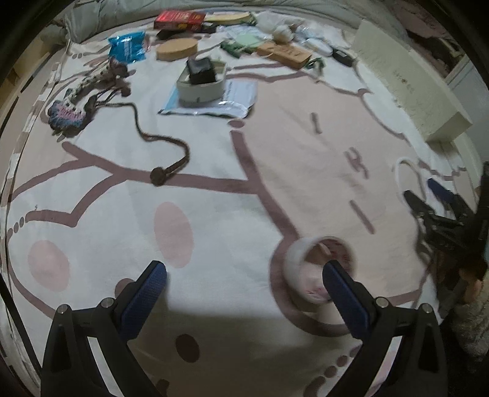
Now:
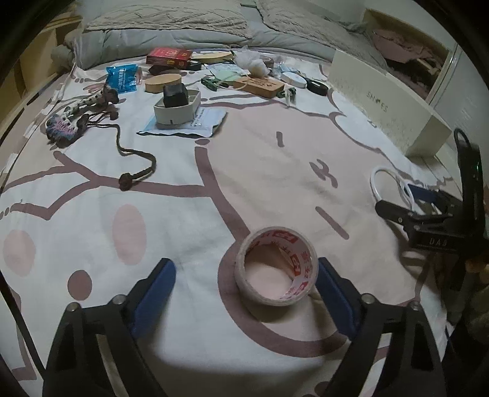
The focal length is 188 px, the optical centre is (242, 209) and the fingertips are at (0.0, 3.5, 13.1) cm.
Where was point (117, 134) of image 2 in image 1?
[135, 116]
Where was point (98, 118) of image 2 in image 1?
[107, 97]
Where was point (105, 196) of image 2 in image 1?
[136, 192]
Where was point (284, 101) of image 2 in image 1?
[313, 73]
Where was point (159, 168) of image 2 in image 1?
[194, 157]
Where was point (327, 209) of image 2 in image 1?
[359, 203]
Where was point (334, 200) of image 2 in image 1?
[365, 194]
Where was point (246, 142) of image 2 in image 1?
[284, 126]
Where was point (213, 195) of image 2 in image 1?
[260, 193]
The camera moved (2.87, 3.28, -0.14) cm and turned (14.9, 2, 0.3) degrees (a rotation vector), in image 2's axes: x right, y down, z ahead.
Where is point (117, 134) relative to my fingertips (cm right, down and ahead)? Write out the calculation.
In image 1: (135, 116)
Lens distortion: large, but it mostly cancels out here
Corrected for the turn = (135, 116) rotated by (-14.9, -2, -0.3) degrees = (136, 170)
Shift in y = 170 − 134 = 36 px
Pixels from centre = 170 − 209 = -39 px
Depth = (focal length × move down − pixels from centre × move ahead) / shift = (188 × 3.28 − (-39) × (-0.14)) / 36 = (616.64 − 5.46) / 36 = 611.18 / 36 = 17.0 cm
Right of the camera ≈ -14.6 cm
Down from the camera ≈ -8.7 cm
Offset = (right, down, depth) − fingertips = (-14.6, -8.7, 17.0) − (0.0, 3.5, 13.1) = (-14.6, -12.2, 3.9) cm
Between the fingers? no
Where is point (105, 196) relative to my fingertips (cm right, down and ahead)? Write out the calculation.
In image 1: (136, 192)
Lens distortion: large, but it mostly cancels out here
Corrected for the turn = (136, 192) rotated by (-14.9, -2, -0.3) degrees = (126, 242)
Shift in y = 242 − 196 = 46 px
Pixels from centre = 242 − 209 = 33 px
Depth = (focal length × move down − pixels from centre × move ahead) / shift = (188 × 3.28 − 33 × (-0.14)) / 46 = (616.64 − (-4.62)) / 46 = 621.26 / 46 = 13.5 cm
Right of the camera ≈ -12.3 cm
Down from the camera ≈ -1.2 cm
Offset = (right, down, depth) − fingertips = (-12.3, -1.2, 13.5) − (0.0, 3.5, 13.1) = (-12.3, -4.7, 0.4) cm
Between the fingers? no
